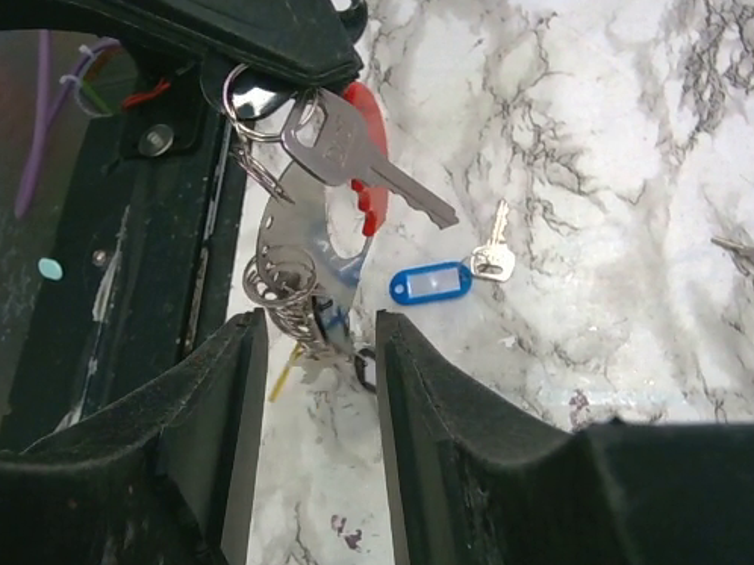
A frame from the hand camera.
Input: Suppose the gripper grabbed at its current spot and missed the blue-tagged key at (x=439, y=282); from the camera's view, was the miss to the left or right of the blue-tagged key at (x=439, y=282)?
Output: Left
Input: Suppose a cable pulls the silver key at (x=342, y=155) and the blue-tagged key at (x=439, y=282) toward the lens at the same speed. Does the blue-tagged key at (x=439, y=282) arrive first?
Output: No
